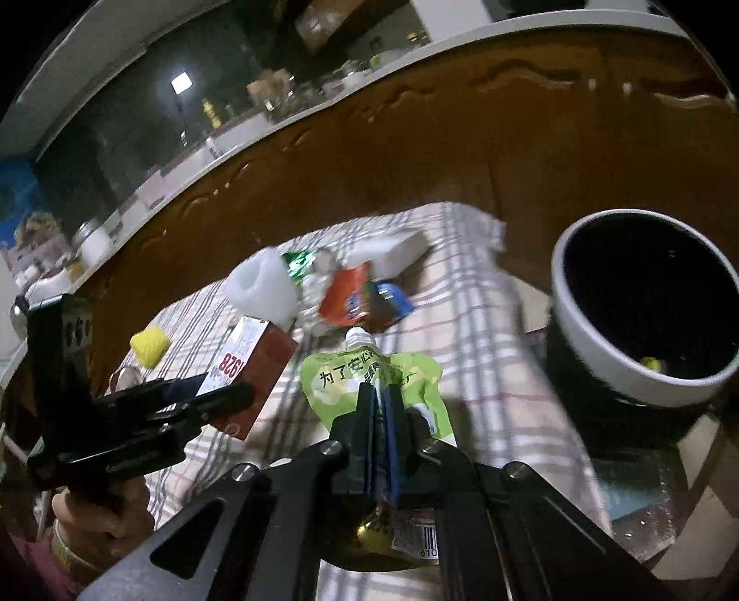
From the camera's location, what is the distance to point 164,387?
0.173 metres

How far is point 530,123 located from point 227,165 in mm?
1334

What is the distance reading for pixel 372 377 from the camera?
0.136 metres

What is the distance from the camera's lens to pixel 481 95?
0.503m

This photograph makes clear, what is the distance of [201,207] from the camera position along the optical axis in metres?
1.185

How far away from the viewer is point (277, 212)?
54.36 inches

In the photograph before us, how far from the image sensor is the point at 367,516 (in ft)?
0.247

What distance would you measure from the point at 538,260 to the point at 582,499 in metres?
0.772

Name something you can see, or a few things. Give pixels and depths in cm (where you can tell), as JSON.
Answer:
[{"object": "yellow foam net", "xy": [149, 347]}, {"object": "orange snack wrapper", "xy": [344, 298], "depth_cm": 25.8}, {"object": "white block", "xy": [393, 250], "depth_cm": 25.9}, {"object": "green spout pouch", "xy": [370, 379], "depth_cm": 13.6}, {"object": "trash bin", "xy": [647, 324]}]

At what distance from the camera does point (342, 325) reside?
0.250m

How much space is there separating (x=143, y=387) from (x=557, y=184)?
78.2 centimetres

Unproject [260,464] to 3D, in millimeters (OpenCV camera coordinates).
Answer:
(-95, 119, 197)

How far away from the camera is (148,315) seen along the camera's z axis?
4.169 ft

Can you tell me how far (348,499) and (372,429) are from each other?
0.031m

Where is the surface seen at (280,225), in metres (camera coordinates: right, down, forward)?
(-0.516, -0.502, 1.422)

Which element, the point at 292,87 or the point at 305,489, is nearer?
the point at 305,489

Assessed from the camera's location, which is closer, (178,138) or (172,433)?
(172,433)
